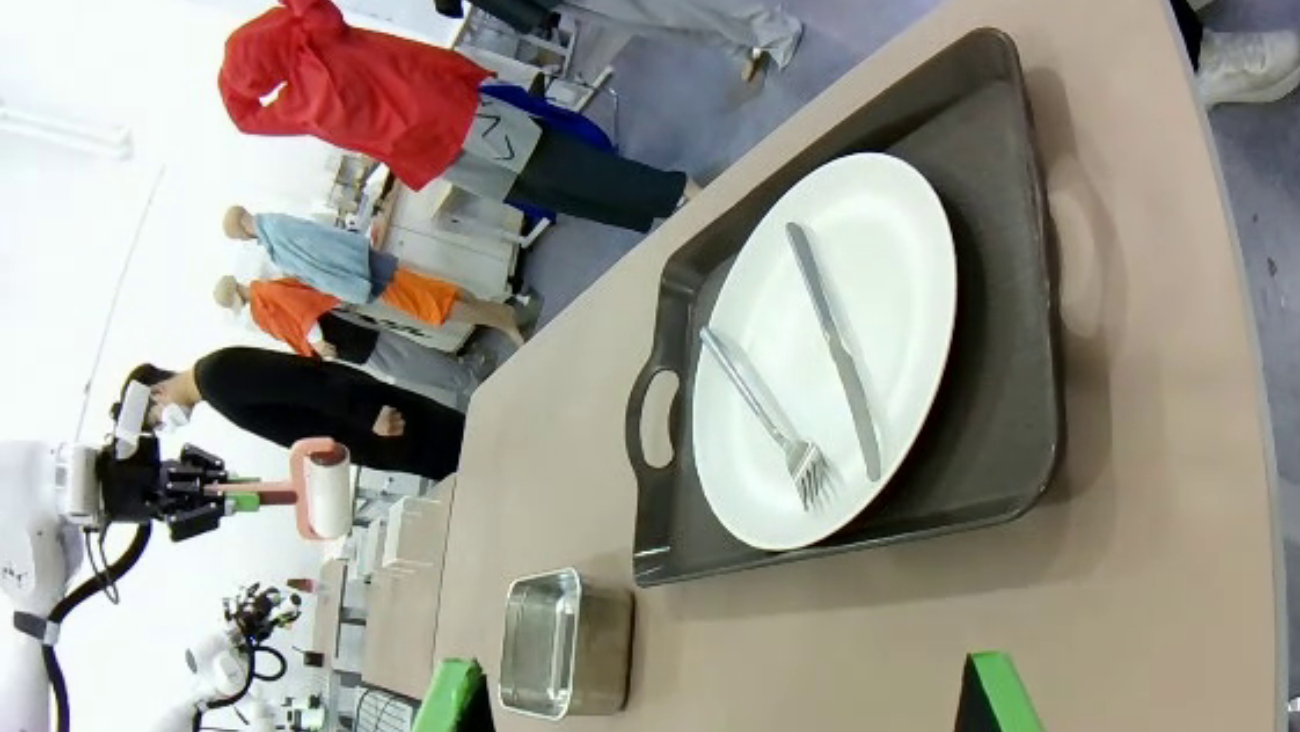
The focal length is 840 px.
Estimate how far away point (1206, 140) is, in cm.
32.8
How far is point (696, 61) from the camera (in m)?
3.190
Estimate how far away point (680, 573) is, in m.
0.598
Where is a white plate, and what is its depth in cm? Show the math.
Pixel: (872, 218)
Edges: (760, 545), (889, 158)
Size in pixels = √((889 − 760)² + (545 − 158)²) = 408 px
True size ≈ 25.2 cm
Distance from the camera = focal length × true size ÷ size in pixels = 840 × 25.2 ÷ 408 = 51.9 cm
